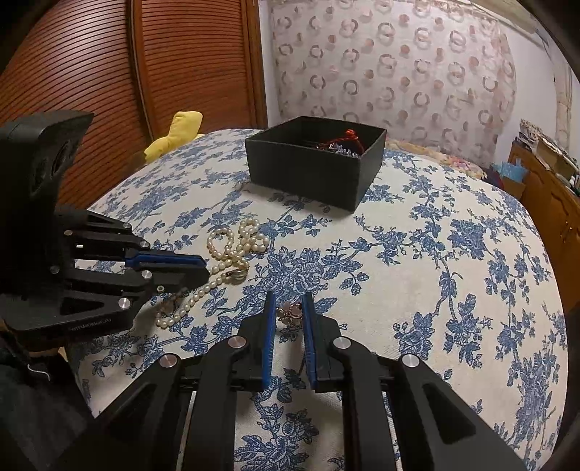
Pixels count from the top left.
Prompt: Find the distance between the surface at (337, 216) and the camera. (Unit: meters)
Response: 0.205 m, roughly.

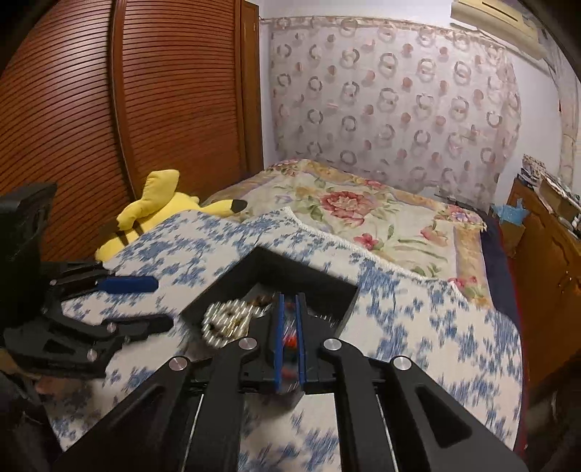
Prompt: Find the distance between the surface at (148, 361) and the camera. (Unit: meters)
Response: 0.192 m, roughly.

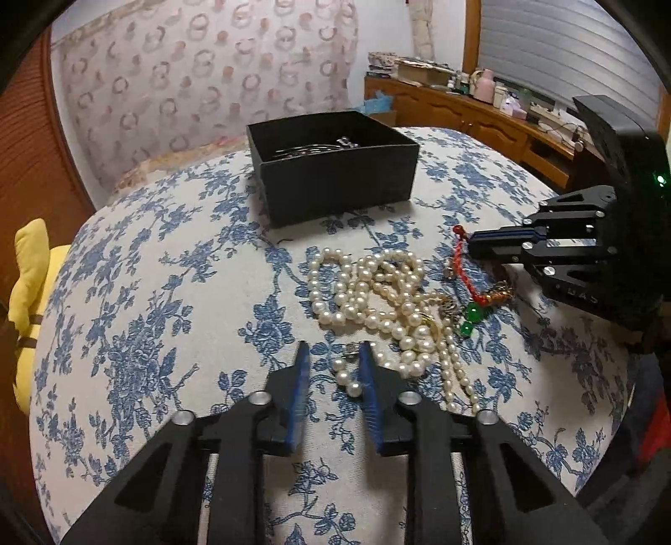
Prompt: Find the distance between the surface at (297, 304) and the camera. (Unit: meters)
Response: 0.151 m, roughly.

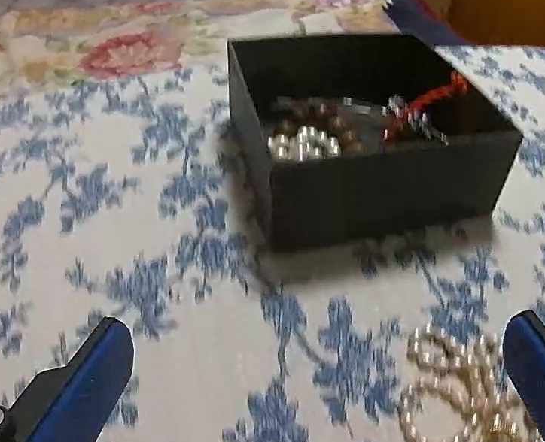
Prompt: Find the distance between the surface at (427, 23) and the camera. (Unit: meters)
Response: 1.184 m, roughly.

